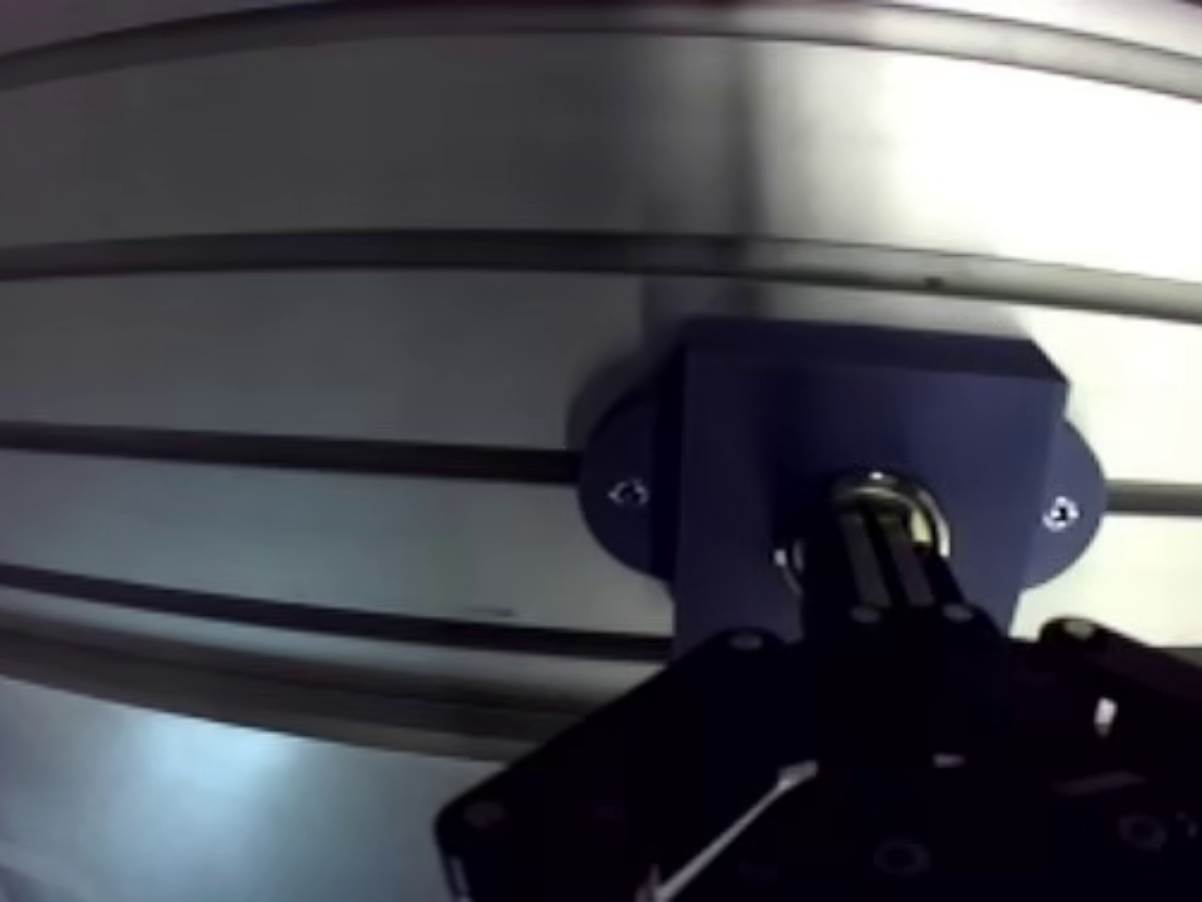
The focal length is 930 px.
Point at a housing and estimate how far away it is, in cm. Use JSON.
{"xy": [749, 421], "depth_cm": 17.3}
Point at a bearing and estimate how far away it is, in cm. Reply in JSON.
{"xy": [886, 497], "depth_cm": 17.5}
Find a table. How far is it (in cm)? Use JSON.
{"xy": [293, 337], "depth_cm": 19.3}
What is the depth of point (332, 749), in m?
0.234
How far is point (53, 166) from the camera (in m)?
0.173
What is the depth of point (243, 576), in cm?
22.2
